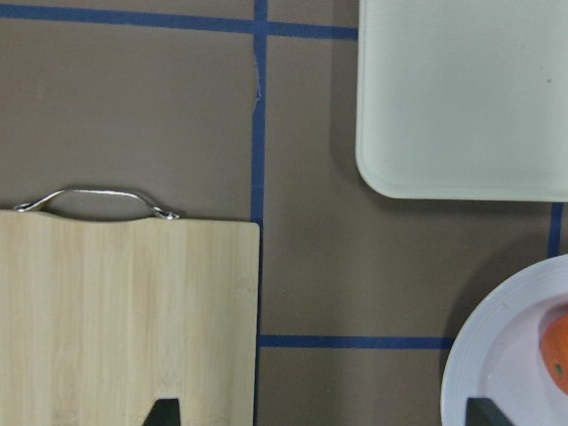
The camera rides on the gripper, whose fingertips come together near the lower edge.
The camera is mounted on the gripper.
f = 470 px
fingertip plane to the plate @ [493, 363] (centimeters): 20.8
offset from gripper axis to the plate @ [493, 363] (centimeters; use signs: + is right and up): +15.7, -6.1
